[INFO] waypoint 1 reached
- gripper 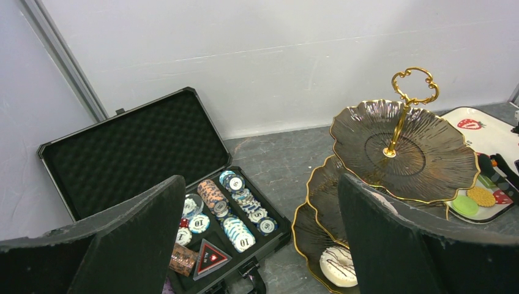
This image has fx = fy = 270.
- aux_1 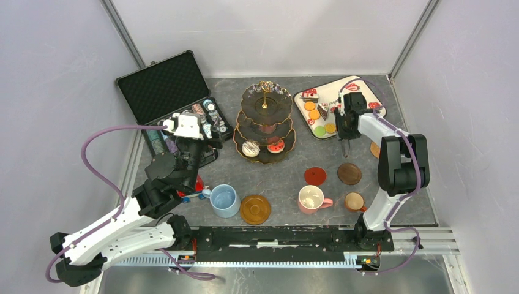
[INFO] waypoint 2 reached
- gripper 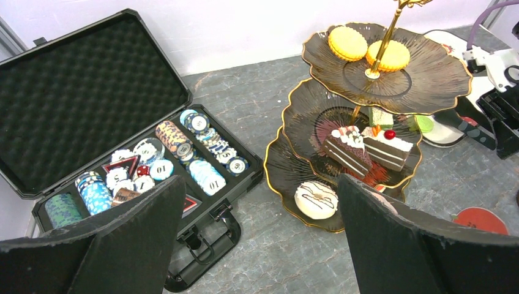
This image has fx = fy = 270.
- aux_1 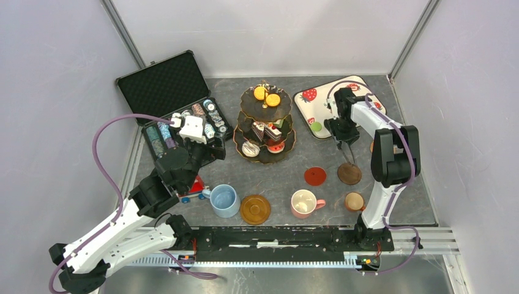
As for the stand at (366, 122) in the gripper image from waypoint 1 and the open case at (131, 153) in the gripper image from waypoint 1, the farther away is the open case.
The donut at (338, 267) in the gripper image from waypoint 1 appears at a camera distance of 421 millimeters.
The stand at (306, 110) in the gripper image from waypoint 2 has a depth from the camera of 389 millimeters.
